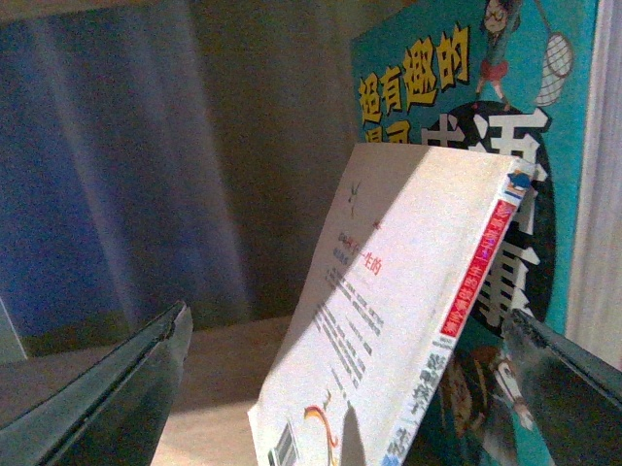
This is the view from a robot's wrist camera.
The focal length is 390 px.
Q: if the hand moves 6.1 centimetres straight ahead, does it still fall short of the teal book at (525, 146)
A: No
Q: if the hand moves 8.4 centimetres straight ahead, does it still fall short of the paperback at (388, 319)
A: No
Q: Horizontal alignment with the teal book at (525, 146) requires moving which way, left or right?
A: Right
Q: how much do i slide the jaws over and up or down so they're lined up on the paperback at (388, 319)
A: 2.2 centimetres right / 3.7 centimetres down
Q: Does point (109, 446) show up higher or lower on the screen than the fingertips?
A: Lower
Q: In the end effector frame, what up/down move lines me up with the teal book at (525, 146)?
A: 3.3 centimetres up
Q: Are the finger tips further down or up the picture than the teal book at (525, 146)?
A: Down
